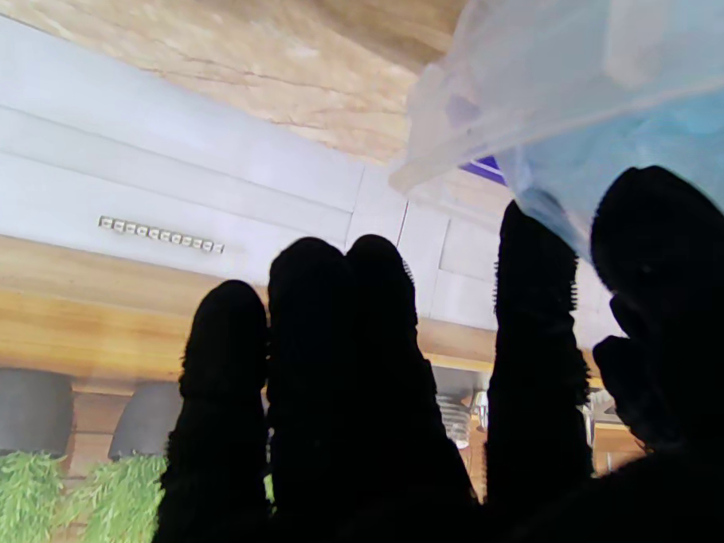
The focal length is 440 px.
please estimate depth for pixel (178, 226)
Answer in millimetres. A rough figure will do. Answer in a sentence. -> Looking through the camera, pixel (178, 226) is about 333 millimeters away.
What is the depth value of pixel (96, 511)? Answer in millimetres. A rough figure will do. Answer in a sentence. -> By my estimate, pixel (96, 511) is 306 millimeters from the camera.
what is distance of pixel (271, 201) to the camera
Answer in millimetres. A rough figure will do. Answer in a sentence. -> Along the camera's viewing axis, pixel (271, 201) is 352 millimeters out.
